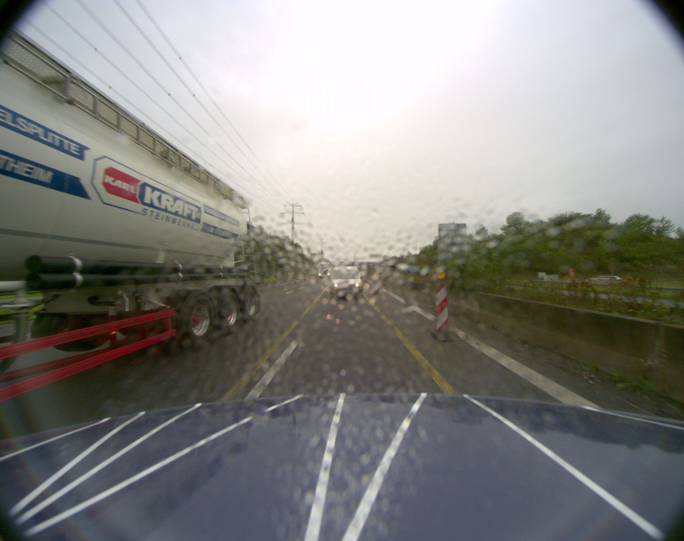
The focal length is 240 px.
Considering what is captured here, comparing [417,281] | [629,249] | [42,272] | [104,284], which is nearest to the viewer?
[42,272]

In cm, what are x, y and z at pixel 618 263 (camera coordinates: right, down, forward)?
(5686, -204, 4957)

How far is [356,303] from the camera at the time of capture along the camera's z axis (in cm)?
1224

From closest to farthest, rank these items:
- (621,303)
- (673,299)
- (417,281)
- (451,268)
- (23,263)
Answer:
(23,263) < (621,303) < (451,268) < (417,281) < (673,299)

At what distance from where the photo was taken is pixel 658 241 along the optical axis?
51.1 m

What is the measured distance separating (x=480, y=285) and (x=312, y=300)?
881 centimetres

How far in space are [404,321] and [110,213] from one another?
709 centimetres

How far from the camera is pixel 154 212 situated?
3587mm

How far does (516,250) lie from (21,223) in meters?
74.0

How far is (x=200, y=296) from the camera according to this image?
18.6ft

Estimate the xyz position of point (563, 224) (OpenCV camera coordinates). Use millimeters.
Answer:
(60855, -13501, 66499)

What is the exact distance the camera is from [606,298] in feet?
13.7

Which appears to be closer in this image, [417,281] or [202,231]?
[202,231]

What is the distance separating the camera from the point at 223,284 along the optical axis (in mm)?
5663

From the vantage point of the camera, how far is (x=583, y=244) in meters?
54.8

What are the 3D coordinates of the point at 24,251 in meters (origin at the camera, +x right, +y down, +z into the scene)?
(-3.01, -0.20, 2.27)

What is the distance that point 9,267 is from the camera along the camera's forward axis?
2.22 meters

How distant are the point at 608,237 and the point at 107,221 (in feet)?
275

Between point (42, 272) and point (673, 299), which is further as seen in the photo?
point (673, 299)

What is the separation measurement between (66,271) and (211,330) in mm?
2687

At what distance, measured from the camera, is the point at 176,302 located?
449 centimetres

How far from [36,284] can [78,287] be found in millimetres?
394

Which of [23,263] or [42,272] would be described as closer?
[23,263]
